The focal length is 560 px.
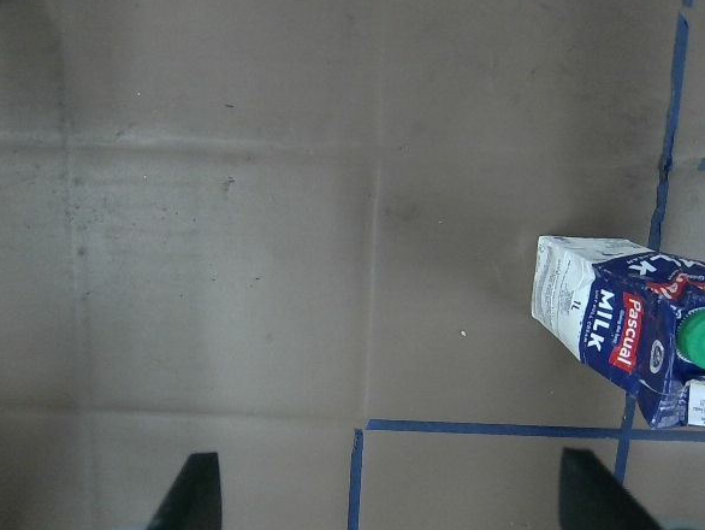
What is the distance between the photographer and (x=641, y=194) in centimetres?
45.9

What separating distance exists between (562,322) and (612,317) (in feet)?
0.173

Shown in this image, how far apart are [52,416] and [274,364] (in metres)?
0.209

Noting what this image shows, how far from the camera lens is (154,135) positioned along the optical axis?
45.1 cm

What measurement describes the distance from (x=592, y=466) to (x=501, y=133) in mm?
358

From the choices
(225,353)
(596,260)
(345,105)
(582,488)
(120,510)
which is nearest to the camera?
(582,488)

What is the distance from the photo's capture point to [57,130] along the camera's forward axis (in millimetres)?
450

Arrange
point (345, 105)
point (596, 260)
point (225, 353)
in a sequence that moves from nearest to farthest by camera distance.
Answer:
point (596, 260), point (345, 105), point (225, 353)

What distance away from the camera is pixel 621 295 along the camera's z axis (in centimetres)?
34.1

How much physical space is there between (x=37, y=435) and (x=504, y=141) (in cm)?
48.6

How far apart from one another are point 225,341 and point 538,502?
0.323 meters

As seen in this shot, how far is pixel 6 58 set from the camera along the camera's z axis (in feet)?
1.438

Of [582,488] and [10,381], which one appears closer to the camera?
[582,488]

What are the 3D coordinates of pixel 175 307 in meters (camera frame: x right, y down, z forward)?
(-0.153, 0.037, 0.480)

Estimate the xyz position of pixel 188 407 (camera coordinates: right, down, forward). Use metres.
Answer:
(-0.147, 0.128, 0.499)

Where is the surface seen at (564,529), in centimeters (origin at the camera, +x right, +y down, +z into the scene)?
(5.5, 6.8, 14.4)

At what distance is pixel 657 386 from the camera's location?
0.296 metres

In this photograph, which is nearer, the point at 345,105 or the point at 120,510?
the point at 345,105

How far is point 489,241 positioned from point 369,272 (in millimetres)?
103

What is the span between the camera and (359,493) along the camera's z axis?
0.516m

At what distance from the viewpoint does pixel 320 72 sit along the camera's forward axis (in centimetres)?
44.0

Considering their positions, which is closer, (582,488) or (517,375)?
(582,488)

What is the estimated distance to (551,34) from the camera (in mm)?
434
